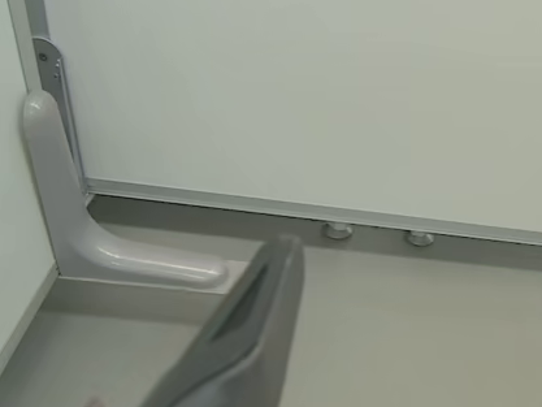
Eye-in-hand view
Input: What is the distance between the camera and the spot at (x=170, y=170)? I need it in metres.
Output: 0.74 metres.
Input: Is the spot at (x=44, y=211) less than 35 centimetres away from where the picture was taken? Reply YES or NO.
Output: NO.
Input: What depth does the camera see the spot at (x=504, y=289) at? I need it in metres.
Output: 0.75 metres.
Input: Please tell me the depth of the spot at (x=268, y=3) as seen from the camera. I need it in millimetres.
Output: 608 millimetres.
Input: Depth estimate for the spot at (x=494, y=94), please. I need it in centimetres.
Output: 63 centimetres.
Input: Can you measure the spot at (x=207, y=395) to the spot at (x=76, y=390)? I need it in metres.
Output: 0.61 metres.
